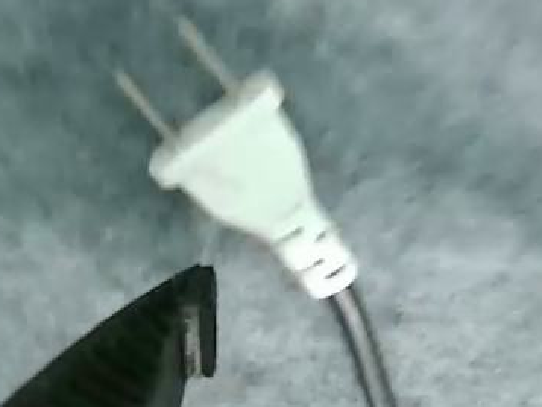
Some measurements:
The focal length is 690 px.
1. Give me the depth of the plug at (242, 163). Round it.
0.11 m.
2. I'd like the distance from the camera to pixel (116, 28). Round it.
0.12 m.
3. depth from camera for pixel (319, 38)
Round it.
0.12 m.
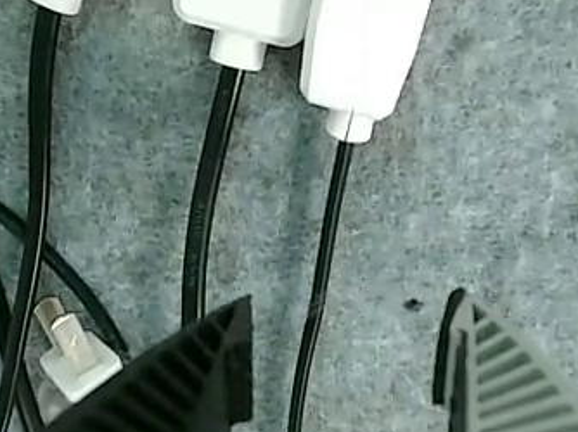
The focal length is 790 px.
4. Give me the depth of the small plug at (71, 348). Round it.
0.18 m.
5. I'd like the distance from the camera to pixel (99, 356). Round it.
0.18 m.
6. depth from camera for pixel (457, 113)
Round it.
0.17 m.
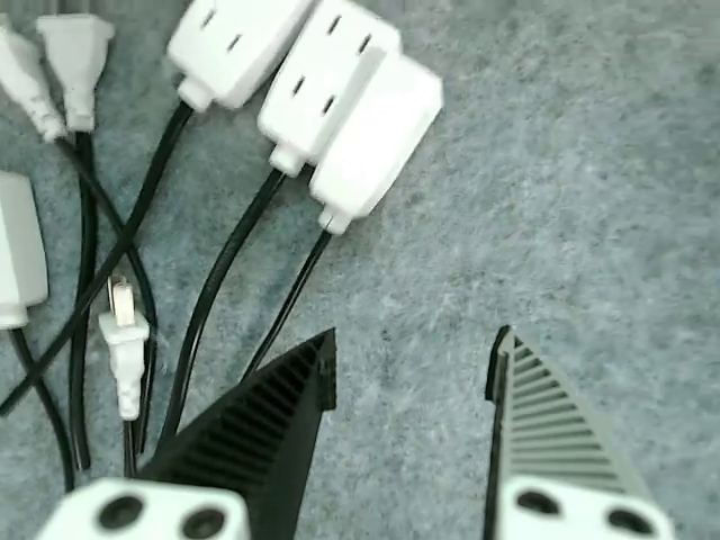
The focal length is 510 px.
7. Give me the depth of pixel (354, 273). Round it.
0.19 m.
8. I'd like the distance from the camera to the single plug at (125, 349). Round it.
0.18 m.
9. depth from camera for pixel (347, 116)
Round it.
0.15 m.
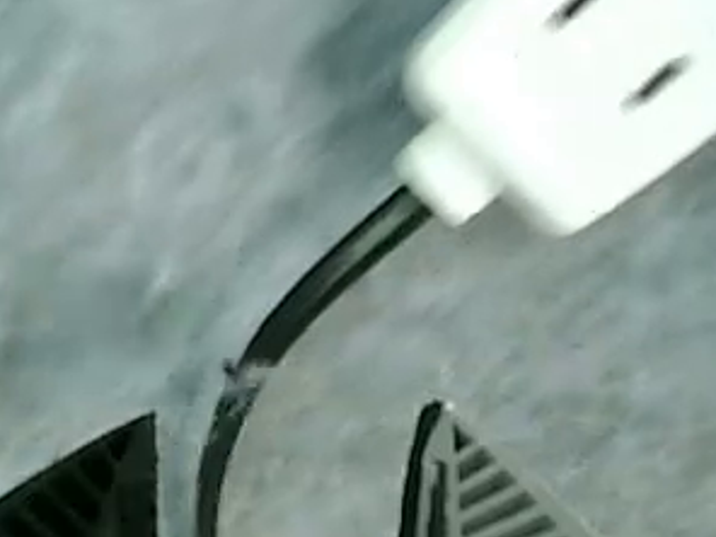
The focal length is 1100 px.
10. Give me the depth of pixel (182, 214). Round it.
0.14 m.
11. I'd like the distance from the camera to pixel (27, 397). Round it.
0.15 m.
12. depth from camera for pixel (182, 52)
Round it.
0.13 m.
